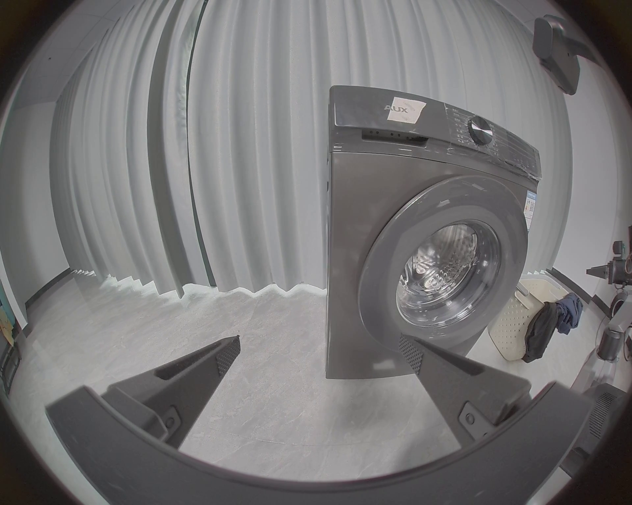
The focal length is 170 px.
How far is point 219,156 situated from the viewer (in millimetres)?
729

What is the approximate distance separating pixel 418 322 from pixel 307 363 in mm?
466

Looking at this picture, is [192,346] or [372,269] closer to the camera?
[372,269]

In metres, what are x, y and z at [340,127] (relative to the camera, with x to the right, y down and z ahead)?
(0.039, -0.201, 0.236)

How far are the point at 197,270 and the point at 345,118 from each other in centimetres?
120.1

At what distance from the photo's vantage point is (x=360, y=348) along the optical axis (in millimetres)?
455

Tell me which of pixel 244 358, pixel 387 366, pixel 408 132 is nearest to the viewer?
pixel 408 132

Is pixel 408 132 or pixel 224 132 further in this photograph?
pixel 224 132

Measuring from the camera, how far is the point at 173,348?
0.618 meters

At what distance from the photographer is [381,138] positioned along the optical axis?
24.9 centimetres

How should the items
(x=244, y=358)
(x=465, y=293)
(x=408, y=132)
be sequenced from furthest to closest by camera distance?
(x=244, y=358), (x=465, y=293), (x=408, y=132)

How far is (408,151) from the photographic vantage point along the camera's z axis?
9.77 inches

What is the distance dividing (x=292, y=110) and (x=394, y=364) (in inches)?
44.79

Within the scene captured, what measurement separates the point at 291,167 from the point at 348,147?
616mm

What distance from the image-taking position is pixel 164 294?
3.275ft

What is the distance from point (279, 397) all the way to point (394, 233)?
648 mm

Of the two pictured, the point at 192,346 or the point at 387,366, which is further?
the point at 192,346

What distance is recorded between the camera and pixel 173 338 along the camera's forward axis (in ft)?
2.201

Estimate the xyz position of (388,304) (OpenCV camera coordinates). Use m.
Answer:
(0.162, 0.118, 0.356)

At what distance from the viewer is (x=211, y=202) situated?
0.835 m

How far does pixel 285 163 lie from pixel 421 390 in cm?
114.1

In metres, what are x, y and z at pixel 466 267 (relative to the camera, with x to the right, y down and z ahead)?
(0.455, 0.046, 0.410)

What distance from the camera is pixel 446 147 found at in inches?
9.20
